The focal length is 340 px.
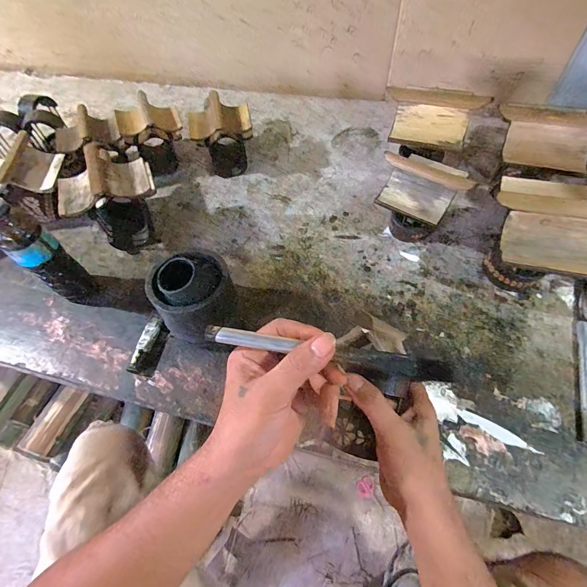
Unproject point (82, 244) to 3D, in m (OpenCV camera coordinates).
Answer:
(-0.386, -0.089, 0.623)

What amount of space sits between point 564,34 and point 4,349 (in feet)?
3.429

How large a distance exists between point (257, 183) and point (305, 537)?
81.8cm

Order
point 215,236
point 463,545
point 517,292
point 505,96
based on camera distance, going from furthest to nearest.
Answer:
1. point 505,96
2. point 215,236
3. point 517,292
4. point 463,545

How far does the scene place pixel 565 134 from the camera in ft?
1.578

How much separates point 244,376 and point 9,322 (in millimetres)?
487

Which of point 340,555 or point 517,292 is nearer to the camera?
point 517,292

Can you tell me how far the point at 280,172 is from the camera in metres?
0.675

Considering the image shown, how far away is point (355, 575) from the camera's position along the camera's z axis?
768mm

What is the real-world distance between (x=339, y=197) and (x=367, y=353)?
40.3 centimetres

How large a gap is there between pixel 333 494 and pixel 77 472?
0.608 metres

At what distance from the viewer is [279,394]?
0.245 m

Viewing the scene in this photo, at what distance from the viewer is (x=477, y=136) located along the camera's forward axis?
680 millimetres

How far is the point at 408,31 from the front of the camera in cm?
65.0

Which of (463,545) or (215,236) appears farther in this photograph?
(215,236)

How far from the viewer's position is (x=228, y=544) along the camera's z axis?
80.8 centimetres

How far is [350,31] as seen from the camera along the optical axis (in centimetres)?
67.5

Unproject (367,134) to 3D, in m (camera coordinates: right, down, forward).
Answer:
(0.153, -0.330, 0.707)

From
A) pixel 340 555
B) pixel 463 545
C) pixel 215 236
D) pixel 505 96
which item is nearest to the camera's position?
pixel 463 545

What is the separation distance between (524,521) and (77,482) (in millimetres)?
857

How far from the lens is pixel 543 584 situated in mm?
305

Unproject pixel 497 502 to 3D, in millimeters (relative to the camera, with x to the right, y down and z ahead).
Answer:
(226, 231, 378)

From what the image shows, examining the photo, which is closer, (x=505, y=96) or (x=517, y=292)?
(x=517, y=292)
